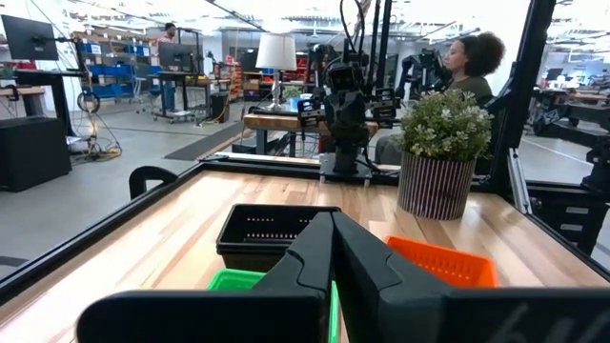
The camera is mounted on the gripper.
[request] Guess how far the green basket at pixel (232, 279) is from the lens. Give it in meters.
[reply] 0.307 m
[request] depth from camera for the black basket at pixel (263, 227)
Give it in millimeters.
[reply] 450 mm
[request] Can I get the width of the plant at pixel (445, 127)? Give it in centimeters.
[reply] 15.1 cm
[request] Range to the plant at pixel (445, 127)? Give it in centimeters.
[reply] 53.6 cm
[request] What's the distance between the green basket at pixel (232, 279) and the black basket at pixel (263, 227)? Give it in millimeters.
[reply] 146 mm
